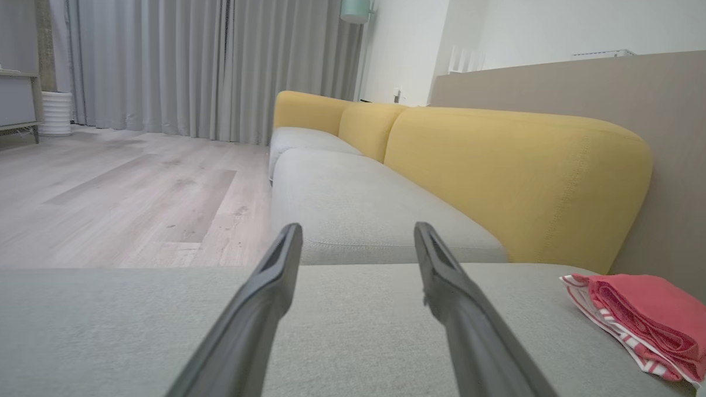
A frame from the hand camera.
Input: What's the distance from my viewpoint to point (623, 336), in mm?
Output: 310
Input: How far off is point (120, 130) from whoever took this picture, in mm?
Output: 2993
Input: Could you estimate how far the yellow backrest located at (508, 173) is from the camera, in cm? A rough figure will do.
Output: 80
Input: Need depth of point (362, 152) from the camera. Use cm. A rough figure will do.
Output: 202
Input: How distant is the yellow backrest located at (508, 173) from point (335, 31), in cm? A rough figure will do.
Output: 322
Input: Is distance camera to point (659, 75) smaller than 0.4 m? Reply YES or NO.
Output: NO
